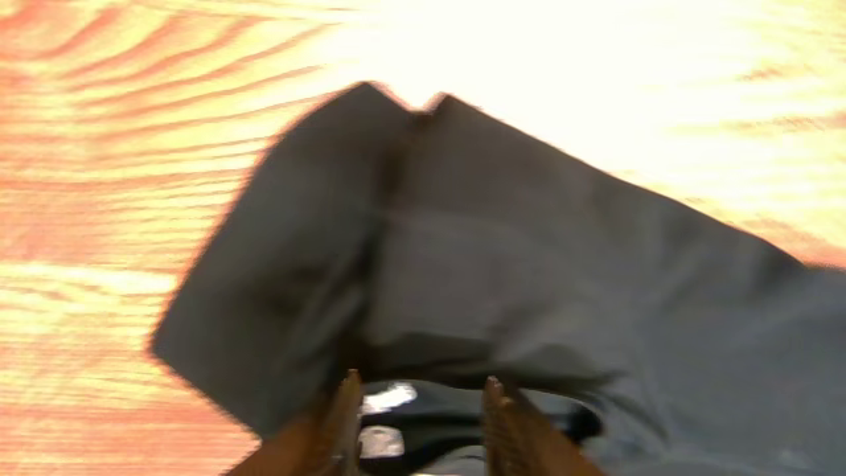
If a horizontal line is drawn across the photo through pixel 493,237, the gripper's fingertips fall below it.
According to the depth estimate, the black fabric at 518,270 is 0.174 m from the camera.
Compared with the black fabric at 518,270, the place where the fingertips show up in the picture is lower.
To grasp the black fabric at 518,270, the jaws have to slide right.
